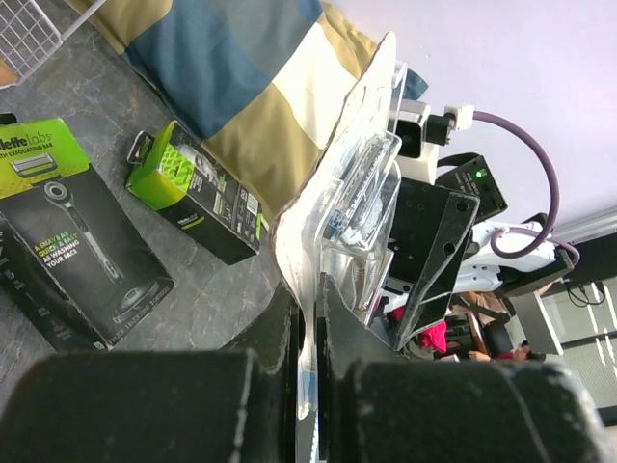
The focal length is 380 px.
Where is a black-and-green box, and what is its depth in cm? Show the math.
Location: (176, 177)
Opposite edges: (136, 140), (254, 254)
Size in pixels = √((254 - 136)² + (254 - 140)²) = 164 px
True size ≈ 20.4 cm
Depth = focal length × true size / size in pixels = 380 × 20.4 / 164 = 47.3 cm
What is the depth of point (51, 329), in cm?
28.9
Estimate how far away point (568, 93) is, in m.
0.733
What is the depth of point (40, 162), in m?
0.296
